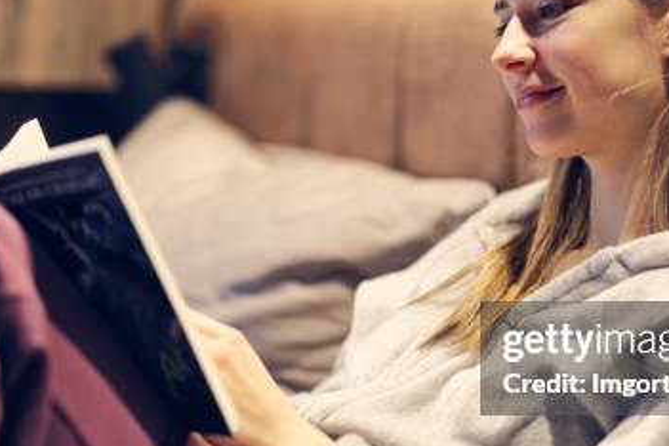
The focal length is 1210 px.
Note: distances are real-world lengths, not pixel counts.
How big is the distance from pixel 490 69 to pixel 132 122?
36.4 inches

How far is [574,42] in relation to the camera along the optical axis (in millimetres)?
1123

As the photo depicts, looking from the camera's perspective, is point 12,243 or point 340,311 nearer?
point 12,243

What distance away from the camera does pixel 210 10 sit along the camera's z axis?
2.26 metres

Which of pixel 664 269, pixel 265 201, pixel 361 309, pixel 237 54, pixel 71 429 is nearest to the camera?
pixel 71 429

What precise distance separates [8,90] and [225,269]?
3.14ft

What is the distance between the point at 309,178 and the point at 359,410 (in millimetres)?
648

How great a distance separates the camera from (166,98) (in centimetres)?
222

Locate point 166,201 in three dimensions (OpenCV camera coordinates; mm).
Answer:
(-250, -33, 1820)

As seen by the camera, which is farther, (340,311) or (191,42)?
(191,42)

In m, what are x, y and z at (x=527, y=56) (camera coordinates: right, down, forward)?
(0.18, -0.16, 1.15)

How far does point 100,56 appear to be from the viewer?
2.39m

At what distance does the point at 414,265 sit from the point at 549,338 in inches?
15.7

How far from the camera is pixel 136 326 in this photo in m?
0.85

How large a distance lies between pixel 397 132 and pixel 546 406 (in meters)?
0.83

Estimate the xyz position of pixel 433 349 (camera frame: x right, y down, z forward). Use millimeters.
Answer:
(97, 124, 1177)

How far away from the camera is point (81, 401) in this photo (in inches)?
32.3

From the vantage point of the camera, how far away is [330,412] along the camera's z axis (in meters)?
1.13

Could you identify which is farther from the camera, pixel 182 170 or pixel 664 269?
pixel 182 170

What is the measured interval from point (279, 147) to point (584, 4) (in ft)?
3.13

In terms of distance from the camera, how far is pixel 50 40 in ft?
7.54

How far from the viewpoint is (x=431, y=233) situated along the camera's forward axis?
5.03ft

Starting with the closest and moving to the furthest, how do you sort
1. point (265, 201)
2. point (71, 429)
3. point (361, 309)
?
point (71, 429) < point (361, 309) < point (265, 201)
